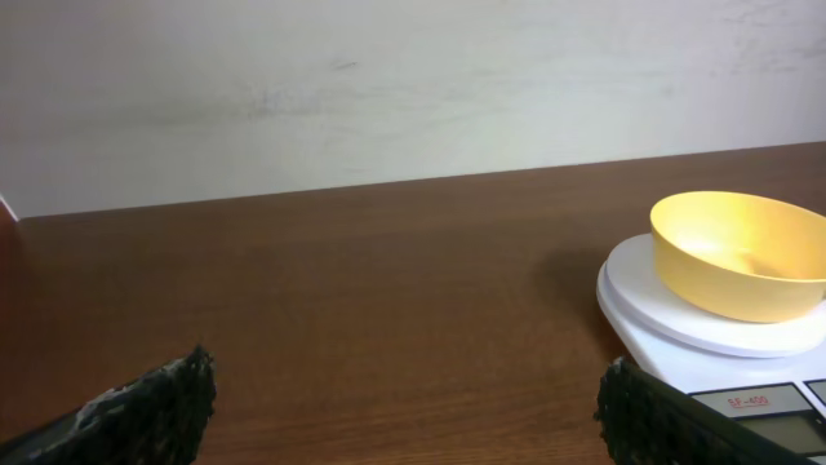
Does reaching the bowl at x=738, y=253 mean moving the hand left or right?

right

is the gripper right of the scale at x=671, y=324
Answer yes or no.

no

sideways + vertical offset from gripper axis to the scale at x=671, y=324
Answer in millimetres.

178 millimetres right / 111 millimetres down

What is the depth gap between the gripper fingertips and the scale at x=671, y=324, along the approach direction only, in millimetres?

approximately 160 millimetres

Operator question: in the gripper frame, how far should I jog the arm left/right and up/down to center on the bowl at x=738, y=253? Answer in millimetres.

262 millimetres right / 90 millimetres down

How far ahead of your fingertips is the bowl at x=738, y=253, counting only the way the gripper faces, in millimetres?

approximately 223 millimetres

